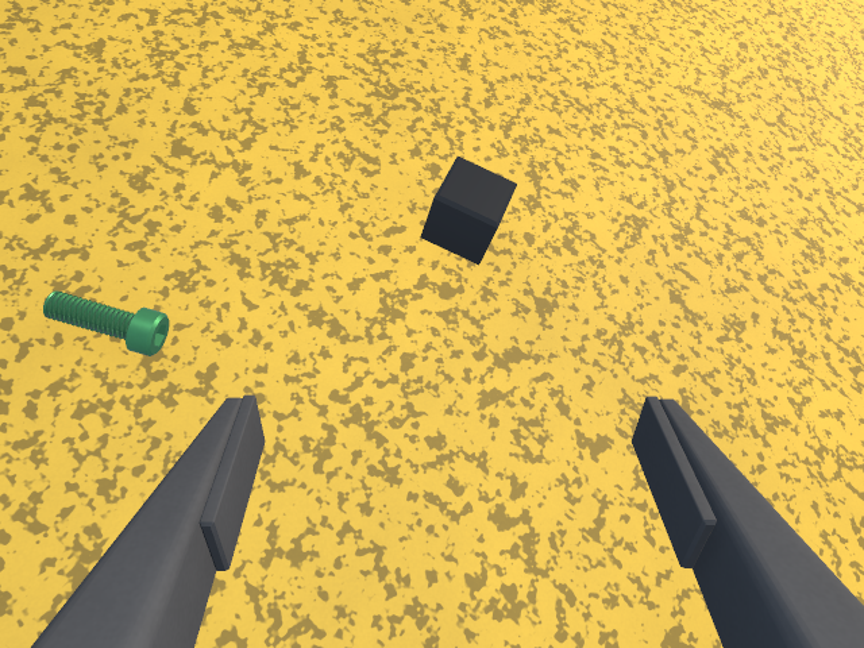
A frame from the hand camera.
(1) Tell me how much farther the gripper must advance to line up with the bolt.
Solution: Around 4.8 cm
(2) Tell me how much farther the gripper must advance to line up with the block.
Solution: Around 9.3 cm
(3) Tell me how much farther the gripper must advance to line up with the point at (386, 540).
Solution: Around 1.0 cm
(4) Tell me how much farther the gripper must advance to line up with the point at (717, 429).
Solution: Around 5.4 cm
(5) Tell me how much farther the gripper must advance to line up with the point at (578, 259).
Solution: Around 10.9 cm
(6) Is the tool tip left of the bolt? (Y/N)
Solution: N
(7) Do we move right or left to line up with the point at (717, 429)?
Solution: Right
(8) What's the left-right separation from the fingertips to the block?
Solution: Right by 1.0 cm
